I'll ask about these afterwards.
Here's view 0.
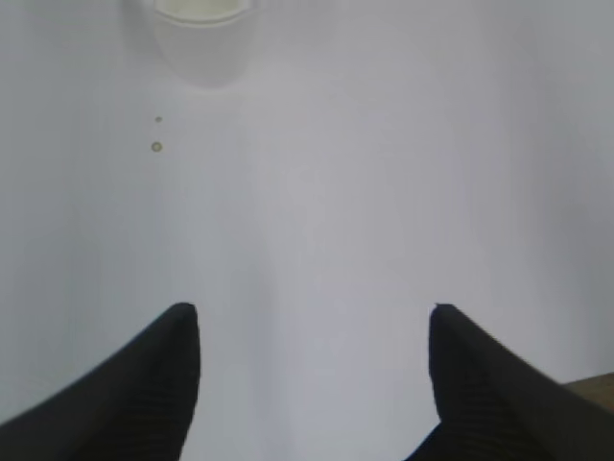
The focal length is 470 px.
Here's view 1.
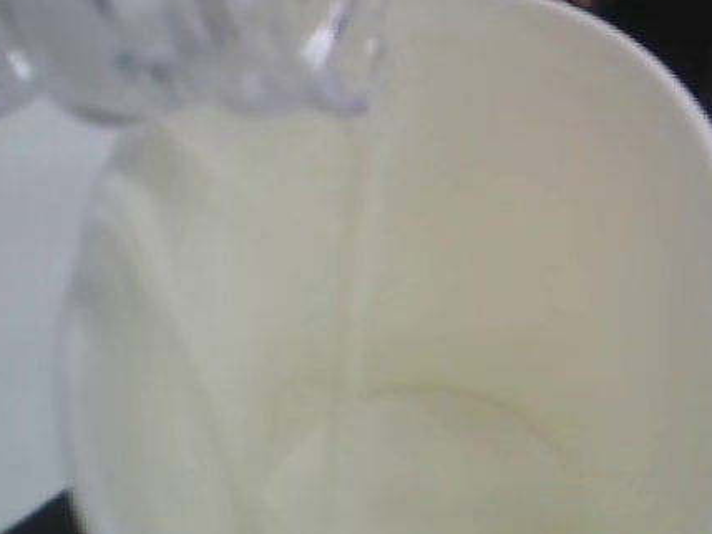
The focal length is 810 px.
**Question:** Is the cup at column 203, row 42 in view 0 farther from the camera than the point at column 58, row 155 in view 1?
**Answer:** no

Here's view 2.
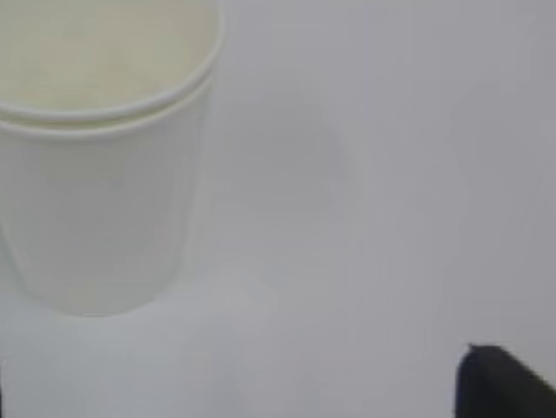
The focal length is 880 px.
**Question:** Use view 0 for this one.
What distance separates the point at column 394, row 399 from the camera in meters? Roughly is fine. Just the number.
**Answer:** 0.30

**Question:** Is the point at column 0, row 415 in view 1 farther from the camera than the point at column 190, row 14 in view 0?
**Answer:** yes

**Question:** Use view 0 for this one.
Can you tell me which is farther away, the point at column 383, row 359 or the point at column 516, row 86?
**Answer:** point at column 516, row 86

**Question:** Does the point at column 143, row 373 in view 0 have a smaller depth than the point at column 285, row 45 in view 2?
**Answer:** yes

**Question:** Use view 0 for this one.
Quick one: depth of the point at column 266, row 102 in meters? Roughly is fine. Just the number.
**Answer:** 0.33

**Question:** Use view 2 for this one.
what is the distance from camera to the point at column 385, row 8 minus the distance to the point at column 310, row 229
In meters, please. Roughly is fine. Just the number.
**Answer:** 0.09

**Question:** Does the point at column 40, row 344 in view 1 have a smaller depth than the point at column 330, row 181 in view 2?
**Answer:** no

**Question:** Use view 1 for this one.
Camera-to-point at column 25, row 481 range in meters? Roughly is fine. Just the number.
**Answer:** 0.32

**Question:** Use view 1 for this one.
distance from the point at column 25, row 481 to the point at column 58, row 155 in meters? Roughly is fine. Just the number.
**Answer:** 0.21

